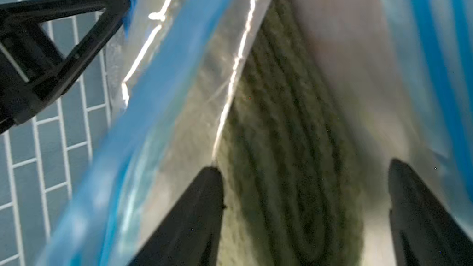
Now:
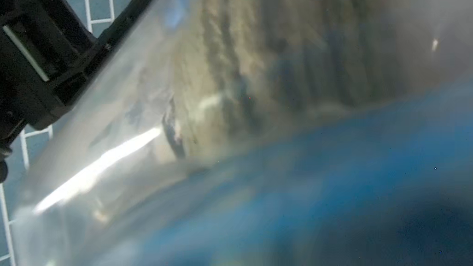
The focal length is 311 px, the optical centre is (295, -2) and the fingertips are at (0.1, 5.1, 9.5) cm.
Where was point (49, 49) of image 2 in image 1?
[30, 60]
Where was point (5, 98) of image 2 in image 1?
out of view
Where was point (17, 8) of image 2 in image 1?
[6, 27]
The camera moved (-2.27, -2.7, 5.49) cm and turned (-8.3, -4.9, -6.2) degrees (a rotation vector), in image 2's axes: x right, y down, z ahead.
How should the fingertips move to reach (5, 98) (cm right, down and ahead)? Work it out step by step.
In image 1: out of view, so can't triangulate
Depth ~ 13.5 cm
Right of the camera ~ -12.7 cm
Down from the camera ~ 4.1 cm
Offset = (right, down, depth) - fingertips = (-12.7, 4.1, 13.5) - (0.1, 5.1, 9.5) = (-12.8, -1.0, 4.0) cm
If I closed now, would that point be between the fingertips? no
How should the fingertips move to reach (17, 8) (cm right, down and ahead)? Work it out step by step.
In image 1: (6, 27)
Lens distortion: small, but non-square pixels can throw off triangulation
Depth ~ 14.1 cm
Right of the camera = (x - centre x) * depth / focal length = (17 - 295) * 14.1 / 311 = -12.6 cm
Down from the camera = (y - centre y) * depth / focal length = (8 - (-2)) * 14.1 / 311 = 0.5 cm
Offset = (right, down, depth) - fingertips = (-12.6, 0.5, 14.1) - (0.1, 5.1, 9.5) = (-12.7, -4.6, 4.6) cm
If I closed now, would that point be between the fingertips? no
